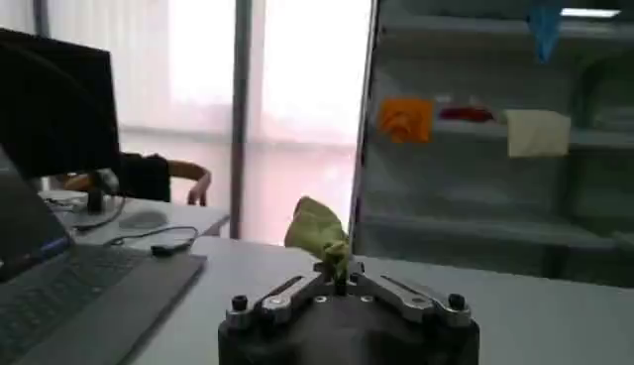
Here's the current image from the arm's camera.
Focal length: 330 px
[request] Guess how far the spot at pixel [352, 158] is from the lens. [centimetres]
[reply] 173.6
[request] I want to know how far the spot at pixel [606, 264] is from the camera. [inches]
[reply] 57.1
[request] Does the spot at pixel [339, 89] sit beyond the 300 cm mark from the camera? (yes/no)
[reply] no
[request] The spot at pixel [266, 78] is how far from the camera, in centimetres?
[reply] 176.2
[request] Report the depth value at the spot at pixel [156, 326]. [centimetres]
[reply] 42.8
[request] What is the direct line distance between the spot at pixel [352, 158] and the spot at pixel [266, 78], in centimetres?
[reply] 62.8
